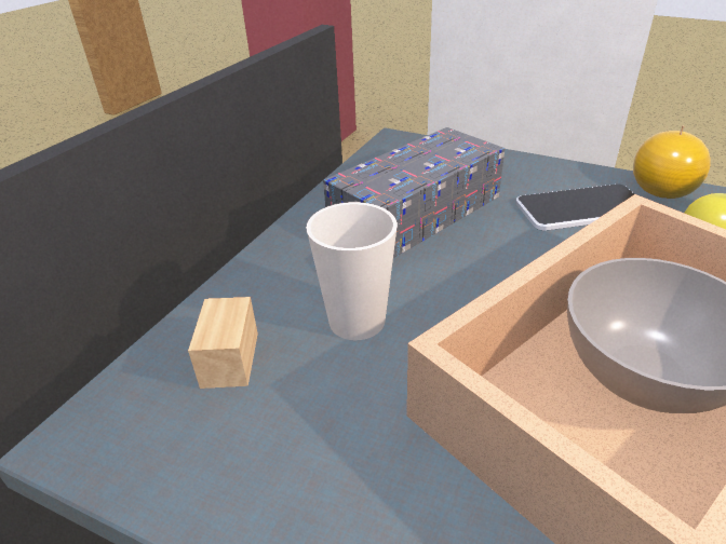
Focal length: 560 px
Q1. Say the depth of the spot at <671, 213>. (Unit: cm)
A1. 49.0 cm

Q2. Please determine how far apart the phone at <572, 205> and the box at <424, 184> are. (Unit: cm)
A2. 19.3 cm

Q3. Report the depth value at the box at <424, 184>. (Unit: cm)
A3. 56.9 cm

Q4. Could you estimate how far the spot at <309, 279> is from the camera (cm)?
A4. 55.4 cm

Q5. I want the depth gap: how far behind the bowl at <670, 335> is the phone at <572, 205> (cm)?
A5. 18.4 cm

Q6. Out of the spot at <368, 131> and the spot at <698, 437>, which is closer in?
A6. the spot at <698, 437>

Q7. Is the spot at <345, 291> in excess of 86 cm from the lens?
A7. no

